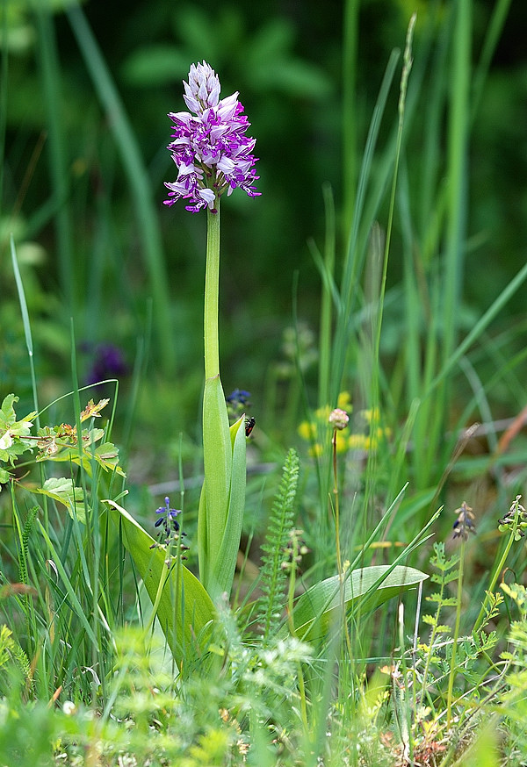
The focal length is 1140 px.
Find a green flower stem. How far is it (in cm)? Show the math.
Location: (211, 295)
Edge pixels: (211, 377), (218, 200)
Span in the image = √((218 − 211)² + (377 − 200)²) = 177 px
Real span ≈ 8.2 cm
Depth = focal length × real span / span in the image = 1140 × 8.2 / 177 = 52.8 cm
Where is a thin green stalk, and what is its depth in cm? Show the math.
Location: (338, 545)
Edge pixels: (333, 429), (349, 655)
Span in the image = √((349 − 333)² + (655 − 429)²) = 227 px
Real span ≈ 10.4 cm
Depth = focal length × real span / span in the image = 1140 × 10.4 / 227 = 52.2 cm
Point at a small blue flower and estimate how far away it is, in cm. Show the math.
Location: (169, 521)
Edge pixels: (165, 498), (172, 540)
Span in the image = √((172 − 165)² + (540 − 498)²) = 43 px
Real span ≈ 2.0 cm
Depth = focal length × real span / span in the image = 1140 × 2.0 / 43 = 53.0 cm
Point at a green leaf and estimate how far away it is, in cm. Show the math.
Location: (213, 479)
Edge pixels: (208, 590), (217, 376)
Span in the image = √((217 − 208)² + (590 − 376)²) = 214 px
Real span ≈ 9.9 cm
Depth = focal length × real span / span in the image = 1140 × 9.9 / 214 = 52.7 cm
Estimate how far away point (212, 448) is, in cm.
52.3
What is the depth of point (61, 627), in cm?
53.0
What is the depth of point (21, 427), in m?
0.525
